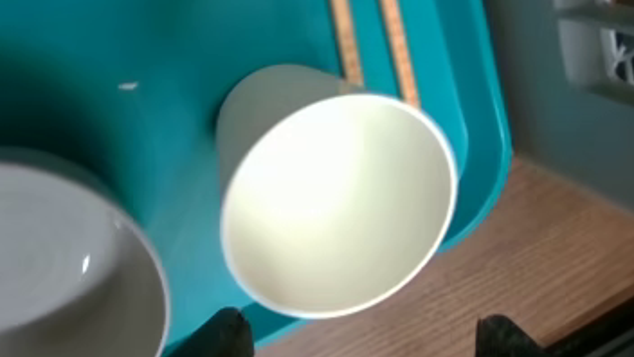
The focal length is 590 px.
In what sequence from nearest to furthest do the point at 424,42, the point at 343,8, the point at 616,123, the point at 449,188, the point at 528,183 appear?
1. the point at 449,188
2. the point at 616,123
3. the point at 343,8
4. the point at 424,42
5. the point at 528,183

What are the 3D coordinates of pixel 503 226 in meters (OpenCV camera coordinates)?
(0.103, 0.026, 0.317)

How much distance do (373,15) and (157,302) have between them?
0.144 metres

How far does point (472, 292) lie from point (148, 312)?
17.9 cm

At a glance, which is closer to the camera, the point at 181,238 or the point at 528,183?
the point at 181,238

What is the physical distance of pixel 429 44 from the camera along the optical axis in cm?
26.0

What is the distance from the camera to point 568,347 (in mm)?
363

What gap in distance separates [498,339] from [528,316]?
29.2 cm

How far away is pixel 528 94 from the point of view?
0.260 metres

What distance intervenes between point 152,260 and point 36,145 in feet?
0.217

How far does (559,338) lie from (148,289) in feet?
0.855

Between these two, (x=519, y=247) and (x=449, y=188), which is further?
(x=519, y=247)

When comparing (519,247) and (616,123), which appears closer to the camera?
(616,123)

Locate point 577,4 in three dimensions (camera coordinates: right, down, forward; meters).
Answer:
(0.098, -0.065, 0.208)

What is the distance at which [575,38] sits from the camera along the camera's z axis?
0.706 ft

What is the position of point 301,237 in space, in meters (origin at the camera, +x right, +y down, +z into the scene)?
(-0.005, 0.020, 0.203)

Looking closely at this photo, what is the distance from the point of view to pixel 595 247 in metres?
0.344

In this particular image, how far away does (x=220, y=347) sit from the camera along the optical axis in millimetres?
81

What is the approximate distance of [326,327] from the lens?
310mm

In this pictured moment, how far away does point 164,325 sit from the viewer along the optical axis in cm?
22.5

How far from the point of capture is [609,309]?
370mm

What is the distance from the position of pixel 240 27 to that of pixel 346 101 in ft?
0.281

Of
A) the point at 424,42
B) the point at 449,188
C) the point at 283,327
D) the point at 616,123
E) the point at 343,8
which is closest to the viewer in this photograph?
the point at 449,188
